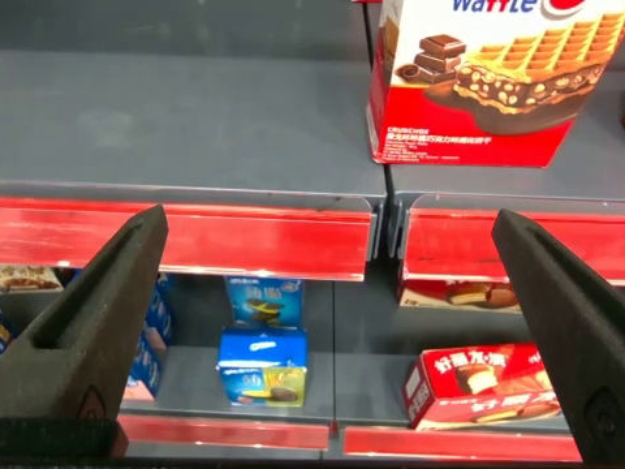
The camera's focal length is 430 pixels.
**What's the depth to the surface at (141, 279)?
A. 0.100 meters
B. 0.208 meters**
A. 0.100 meters

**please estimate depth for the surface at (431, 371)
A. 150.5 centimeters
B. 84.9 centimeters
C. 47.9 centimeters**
C. 47.9 centimeters

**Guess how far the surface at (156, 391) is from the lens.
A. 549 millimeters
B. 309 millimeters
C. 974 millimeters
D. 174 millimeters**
A. 549 millimeters

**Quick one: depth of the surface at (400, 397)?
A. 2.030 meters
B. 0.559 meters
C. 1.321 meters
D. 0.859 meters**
B. 0.559 meters

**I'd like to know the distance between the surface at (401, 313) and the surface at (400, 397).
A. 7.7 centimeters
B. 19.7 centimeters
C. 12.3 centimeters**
C. 12.3 centimeters

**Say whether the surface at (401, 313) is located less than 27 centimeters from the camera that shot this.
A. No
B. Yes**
A. No

